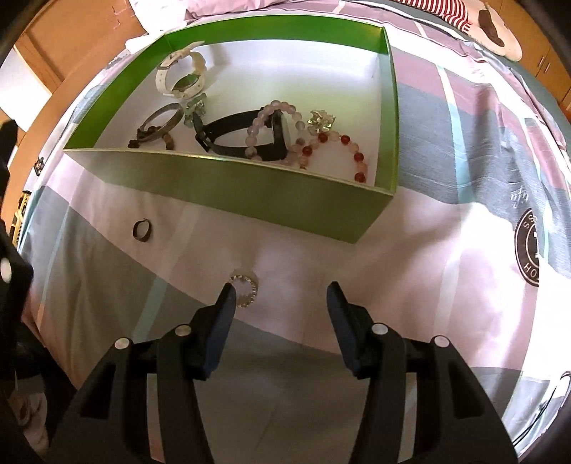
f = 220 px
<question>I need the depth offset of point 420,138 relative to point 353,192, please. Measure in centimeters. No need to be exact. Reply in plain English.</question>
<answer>Depth difference is 8 cm.</answer>
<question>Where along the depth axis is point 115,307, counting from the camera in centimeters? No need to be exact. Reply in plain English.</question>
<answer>Point 115,307 sits about 14 cm away.</answer>
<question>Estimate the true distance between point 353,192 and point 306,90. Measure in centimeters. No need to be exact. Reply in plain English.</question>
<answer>Estimated: 17 cm.</answer>
